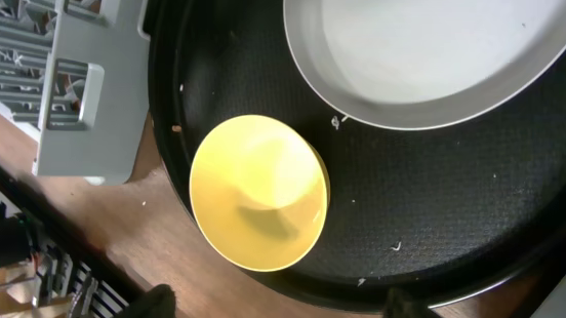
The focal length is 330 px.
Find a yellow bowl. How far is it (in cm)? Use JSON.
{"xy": [257, 183], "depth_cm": 30.3}
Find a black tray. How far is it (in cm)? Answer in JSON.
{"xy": [479, 191], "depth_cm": 23.0}
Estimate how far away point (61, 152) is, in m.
0.301
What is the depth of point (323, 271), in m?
0.290
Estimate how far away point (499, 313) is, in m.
0.236
